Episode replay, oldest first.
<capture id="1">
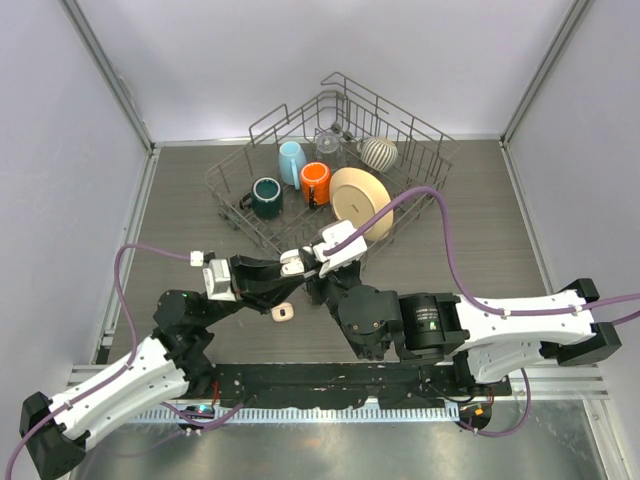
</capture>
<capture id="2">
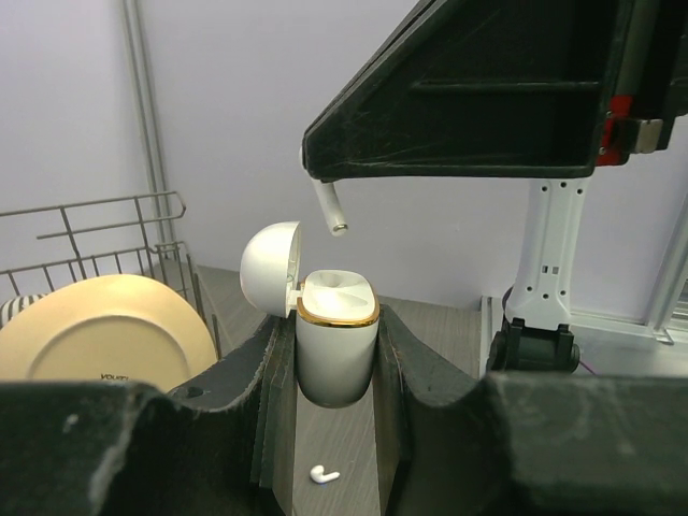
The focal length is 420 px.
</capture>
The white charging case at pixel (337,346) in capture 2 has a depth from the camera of 4.2 inches.
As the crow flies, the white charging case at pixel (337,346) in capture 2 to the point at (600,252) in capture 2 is 29.9 inches.
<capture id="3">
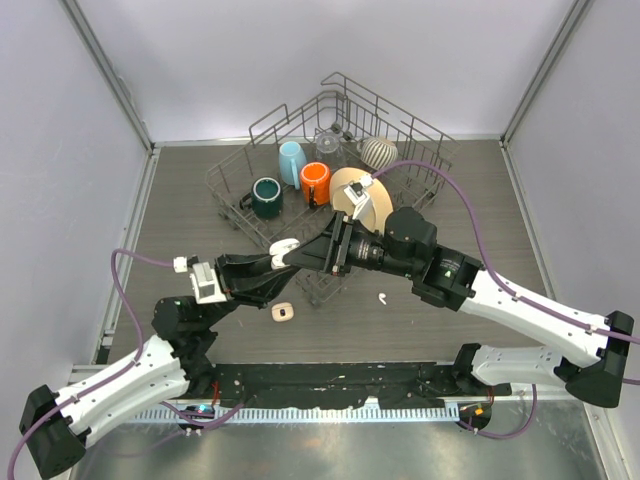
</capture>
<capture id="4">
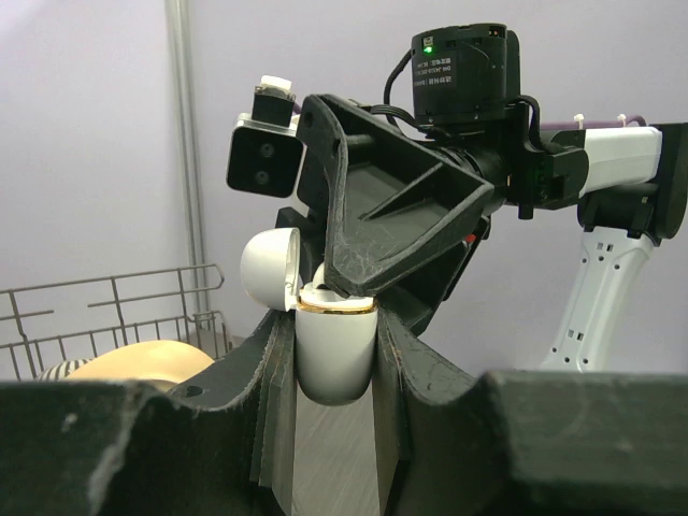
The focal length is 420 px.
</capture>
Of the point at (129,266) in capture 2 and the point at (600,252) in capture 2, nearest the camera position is the point at (600,252) in capture 2.
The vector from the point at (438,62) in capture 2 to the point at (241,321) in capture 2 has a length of 26.5 inches.
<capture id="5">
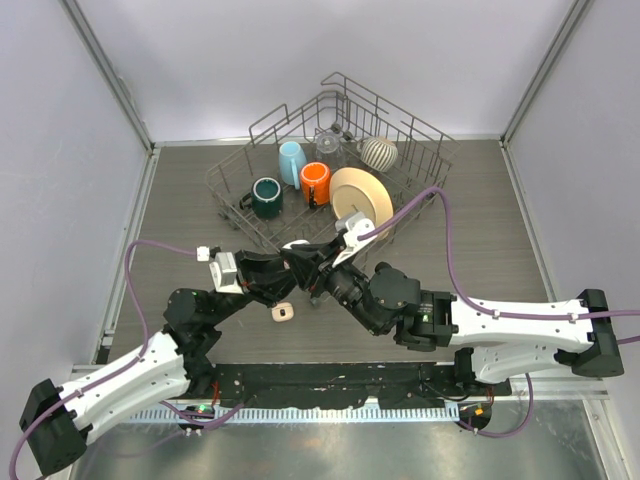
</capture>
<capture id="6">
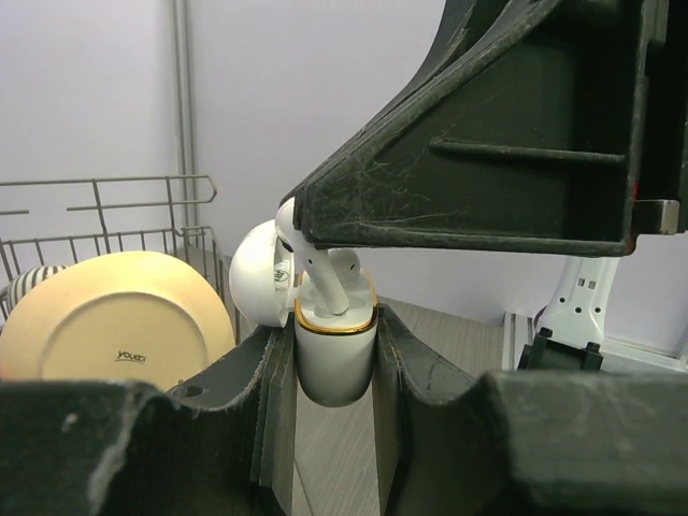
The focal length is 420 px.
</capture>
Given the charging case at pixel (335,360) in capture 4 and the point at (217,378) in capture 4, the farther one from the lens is the charging case at pixel (335,360) in capture 4.
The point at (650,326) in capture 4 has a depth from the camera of 27.4 inches.
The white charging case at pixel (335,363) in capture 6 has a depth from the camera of 4.2 inches.
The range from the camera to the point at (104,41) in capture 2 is 30.2 inches.
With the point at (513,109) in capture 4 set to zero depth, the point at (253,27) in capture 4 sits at 22.1 inches.
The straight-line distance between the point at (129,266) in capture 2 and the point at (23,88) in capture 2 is 14.8 inches.
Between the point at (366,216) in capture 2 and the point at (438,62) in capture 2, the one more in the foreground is the point at (438,62) in capture 2.
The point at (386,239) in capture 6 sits 3.6 inches from the camera.
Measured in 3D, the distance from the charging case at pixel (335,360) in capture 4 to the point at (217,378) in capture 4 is 1.3 inches.
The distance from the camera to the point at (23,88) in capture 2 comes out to 25.5 inches.
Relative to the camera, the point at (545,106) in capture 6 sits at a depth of 4.1 inches.
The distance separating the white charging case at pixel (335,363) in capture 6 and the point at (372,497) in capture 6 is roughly 15.3 inches.
